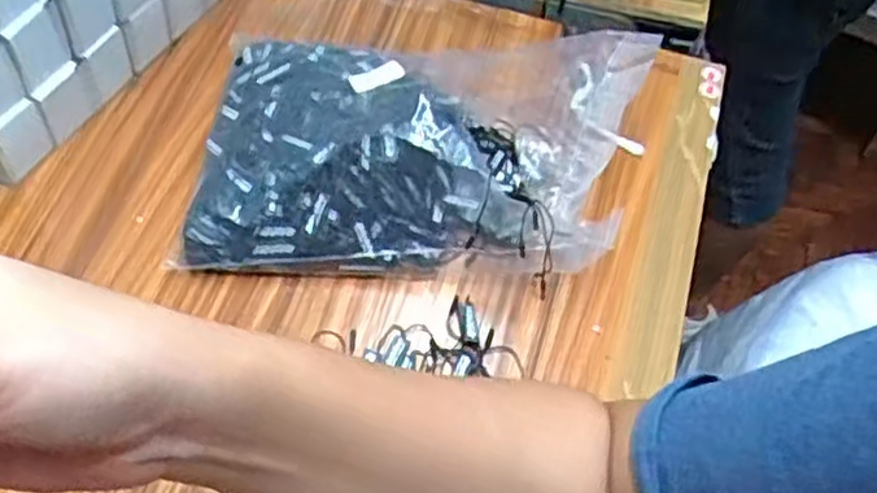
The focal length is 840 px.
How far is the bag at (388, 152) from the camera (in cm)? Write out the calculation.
Edge pixels: (205, 149), (633, 149)
Actual size ~ 25.9 cm
Size in pixels = 633 - 205 = 428 px
Distance from the camera = focal length * actual size / size in pixels = 840 * 25.9 / 428 = 50.8 cm
